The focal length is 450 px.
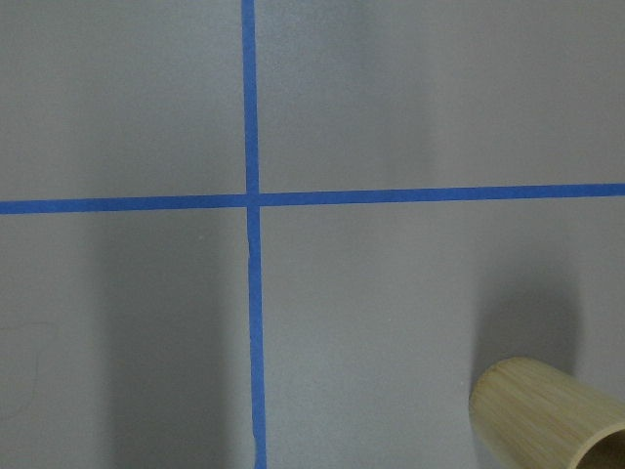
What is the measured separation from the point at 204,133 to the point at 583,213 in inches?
12.00

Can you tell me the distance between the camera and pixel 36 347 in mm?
344

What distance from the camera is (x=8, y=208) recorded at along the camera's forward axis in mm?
345

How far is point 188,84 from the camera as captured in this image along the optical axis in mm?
350

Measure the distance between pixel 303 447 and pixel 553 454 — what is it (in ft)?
0.59

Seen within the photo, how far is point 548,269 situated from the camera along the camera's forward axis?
356 millimetres

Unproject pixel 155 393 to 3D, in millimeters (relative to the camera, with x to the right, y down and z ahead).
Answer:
(-121, 123, 346)

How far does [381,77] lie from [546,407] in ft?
0.84

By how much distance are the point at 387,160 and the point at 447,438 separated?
22.2 centimetres

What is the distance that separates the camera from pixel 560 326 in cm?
35.6

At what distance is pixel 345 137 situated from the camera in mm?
353

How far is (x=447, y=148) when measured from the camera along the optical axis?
35.5 cm

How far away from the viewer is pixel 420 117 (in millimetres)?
355

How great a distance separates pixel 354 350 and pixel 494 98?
22.7cm

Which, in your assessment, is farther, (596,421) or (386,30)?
(386,30)

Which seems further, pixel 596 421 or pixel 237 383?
pixel 237 383

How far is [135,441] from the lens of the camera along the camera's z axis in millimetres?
345

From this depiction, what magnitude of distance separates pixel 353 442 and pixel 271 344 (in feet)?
0.32

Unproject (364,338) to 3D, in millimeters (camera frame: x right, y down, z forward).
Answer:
(40, 82, 351)

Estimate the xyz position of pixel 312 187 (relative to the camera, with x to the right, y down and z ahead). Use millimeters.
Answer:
(-1, -36, 352)
